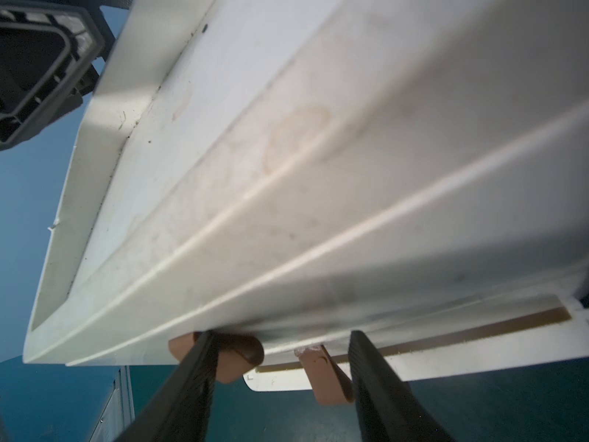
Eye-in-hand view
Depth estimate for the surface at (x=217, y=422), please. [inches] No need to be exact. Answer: 14in
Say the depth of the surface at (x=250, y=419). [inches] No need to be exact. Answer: 13in
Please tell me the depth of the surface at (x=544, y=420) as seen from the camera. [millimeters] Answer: 177mm
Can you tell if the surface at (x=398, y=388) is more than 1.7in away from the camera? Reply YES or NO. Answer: YES
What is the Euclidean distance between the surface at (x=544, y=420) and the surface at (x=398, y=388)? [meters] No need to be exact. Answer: 0.18m
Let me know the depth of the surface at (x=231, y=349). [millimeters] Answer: 96mm
